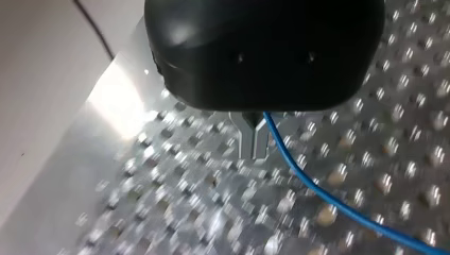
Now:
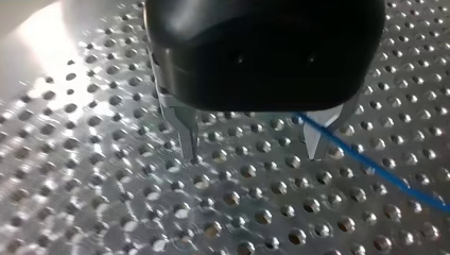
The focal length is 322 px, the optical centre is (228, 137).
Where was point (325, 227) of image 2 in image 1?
out of view
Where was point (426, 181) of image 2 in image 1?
out of view
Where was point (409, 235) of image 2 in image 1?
out of view
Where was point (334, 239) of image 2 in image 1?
out of view
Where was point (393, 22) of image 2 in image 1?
out of view
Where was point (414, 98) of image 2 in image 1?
out of view
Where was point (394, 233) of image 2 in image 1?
out of view
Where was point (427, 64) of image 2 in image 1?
out of view
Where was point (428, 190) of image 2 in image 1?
out of view
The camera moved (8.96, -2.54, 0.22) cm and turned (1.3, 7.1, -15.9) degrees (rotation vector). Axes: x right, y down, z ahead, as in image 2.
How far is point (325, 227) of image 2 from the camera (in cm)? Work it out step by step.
Same point in image 1: out of view, so can't triangulate
Depth ≈ 17.5 cm
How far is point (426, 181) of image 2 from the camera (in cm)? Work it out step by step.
Same point in image 1: out of view, so can't triangulate
Depth ≈ 19.1 cm
